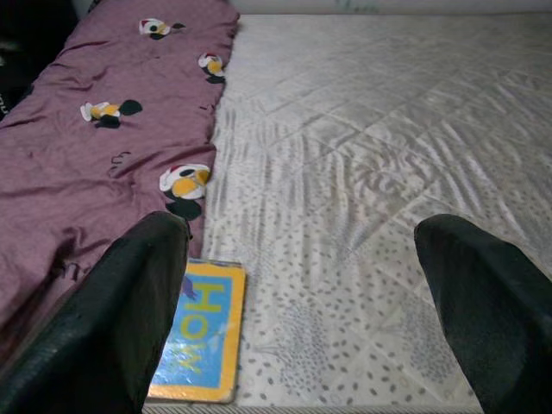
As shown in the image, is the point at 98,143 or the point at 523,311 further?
the point at 98,143

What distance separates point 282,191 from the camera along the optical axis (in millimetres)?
614

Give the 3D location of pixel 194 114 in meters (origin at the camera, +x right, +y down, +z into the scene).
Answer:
(-0.175, -0.194, 0.755)

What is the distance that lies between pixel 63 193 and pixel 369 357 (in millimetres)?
527

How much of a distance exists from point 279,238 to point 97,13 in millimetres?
1012

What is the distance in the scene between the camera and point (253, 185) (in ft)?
2.059

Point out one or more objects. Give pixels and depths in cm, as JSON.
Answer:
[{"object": "book", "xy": [200, 332], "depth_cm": 41.9}]

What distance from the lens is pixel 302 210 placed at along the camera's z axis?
0.582 meters

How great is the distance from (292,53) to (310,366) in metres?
0.900

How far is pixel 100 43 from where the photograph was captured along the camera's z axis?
99.7 centimetres

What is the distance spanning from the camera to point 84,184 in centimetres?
59.1

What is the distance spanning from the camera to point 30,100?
81.0 centimetres

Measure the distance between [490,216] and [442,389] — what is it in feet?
1.006

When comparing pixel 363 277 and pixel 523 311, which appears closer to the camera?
pixel 523 311

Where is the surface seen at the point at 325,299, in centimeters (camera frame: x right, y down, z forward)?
(6.5, 12.5, 46.4)

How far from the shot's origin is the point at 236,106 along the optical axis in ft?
2.697

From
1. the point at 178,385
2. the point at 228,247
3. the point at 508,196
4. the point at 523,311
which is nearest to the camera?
the point at 523,311

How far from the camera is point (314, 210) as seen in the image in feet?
1.904
